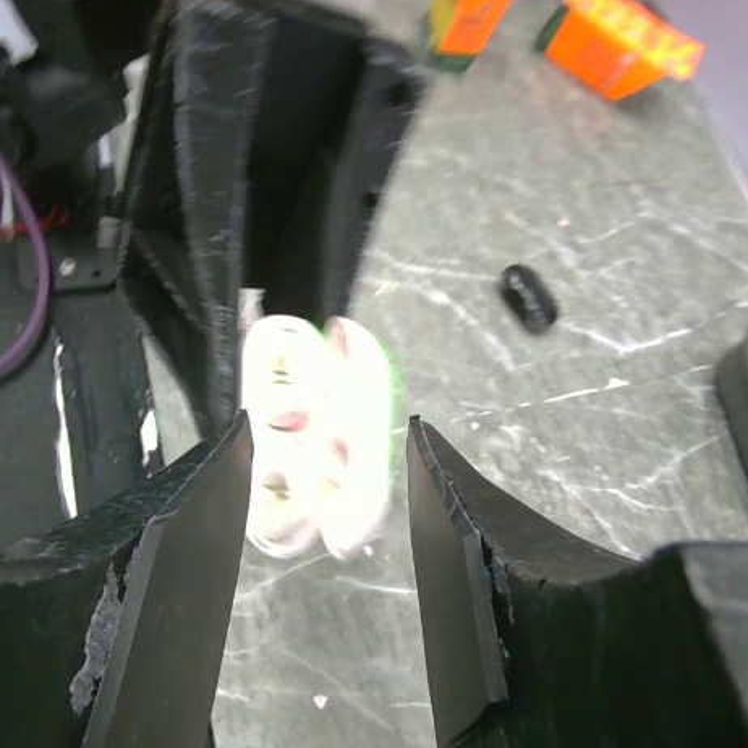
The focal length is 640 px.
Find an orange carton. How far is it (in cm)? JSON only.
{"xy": [601, 36], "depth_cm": 70.3}
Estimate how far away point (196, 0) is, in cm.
15.4
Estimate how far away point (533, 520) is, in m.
0.09
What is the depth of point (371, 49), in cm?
18.0
